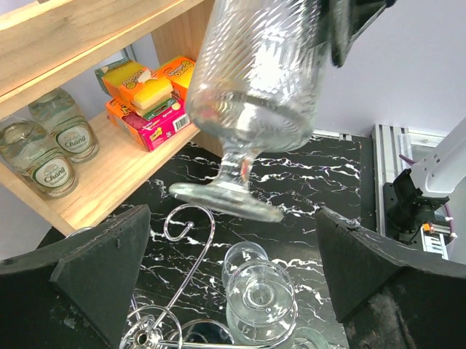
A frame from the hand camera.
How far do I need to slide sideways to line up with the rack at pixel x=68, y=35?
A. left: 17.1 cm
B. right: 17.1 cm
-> A
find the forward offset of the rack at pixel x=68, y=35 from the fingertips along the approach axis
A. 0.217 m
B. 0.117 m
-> A
